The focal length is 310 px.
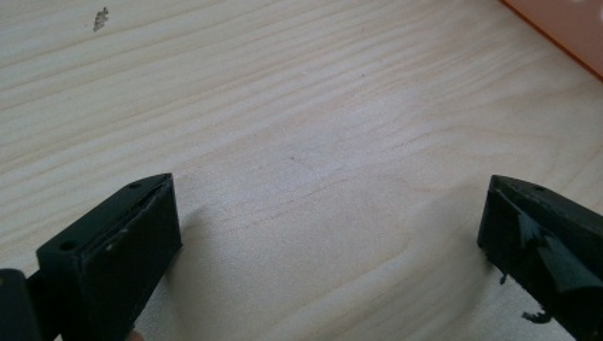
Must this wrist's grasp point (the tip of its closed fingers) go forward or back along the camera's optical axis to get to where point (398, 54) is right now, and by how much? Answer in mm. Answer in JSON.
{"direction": "forward", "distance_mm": 24}

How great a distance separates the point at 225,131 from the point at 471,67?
0.110 metres

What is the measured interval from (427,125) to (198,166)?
89mm

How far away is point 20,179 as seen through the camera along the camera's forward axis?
0.360 feet

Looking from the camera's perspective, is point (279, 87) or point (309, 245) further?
point (279, 87)

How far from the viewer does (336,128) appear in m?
0.121

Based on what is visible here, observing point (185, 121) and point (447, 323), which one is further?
point (185, 121)

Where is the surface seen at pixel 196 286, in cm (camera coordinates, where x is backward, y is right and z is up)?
(-9.5, -3.2, -3.6)

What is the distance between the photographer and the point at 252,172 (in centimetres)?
11.2

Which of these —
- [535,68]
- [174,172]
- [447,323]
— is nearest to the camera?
[447,323]

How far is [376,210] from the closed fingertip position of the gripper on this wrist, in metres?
0.019

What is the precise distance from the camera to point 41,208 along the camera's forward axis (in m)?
0.105

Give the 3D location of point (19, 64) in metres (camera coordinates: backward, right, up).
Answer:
(-0.132, -0.122, 0.046)

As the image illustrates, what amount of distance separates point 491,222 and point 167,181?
0.284 feet

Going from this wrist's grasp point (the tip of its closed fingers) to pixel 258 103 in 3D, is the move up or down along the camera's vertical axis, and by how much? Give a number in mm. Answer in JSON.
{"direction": "up", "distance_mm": 35}

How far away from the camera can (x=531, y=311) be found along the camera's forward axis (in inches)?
3.42

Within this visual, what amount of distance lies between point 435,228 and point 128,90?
0.429 feet

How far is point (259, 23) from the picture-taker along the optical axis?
0.145m

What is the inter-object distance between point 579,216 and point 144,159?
0.126m

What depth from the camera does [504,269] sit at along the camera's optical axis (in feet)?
0.255

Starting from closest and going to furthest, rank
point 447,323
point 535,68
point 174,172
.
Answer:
point 447,323 < point 174,172 < point 535,68

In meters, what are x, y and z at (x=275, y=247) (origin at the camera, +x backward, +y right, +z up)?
(-0.101, -0.009, -0.025)

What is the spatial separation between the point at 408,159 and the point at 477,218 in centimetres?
3.0

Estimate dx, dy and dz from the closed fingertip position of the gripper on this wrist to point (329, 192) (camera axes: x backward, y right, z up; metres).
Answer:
(0.004, 0.000, 0.000)

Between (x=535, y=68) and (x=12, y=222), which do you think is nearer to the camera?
(x=12, y=222)

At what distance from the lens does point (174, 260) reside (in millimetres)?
99

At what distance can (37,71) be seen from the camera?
0.429ft
